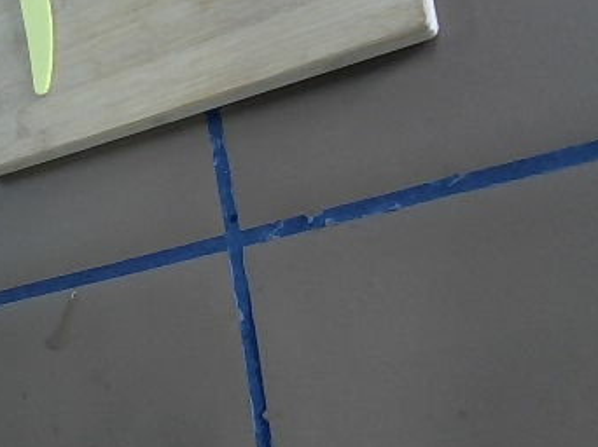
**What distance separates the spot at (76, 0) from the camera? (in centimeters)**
53.2

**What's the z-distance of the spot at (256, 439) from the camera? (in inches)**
18.0

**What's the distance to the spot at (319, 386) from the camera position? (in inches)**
17.6

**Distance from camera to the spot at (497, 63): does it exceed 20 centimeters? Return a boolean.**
True

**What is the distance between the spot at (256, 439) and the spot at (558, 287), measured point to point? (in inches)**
7.3

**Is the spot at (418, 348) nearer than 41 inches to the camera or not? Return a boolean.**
True

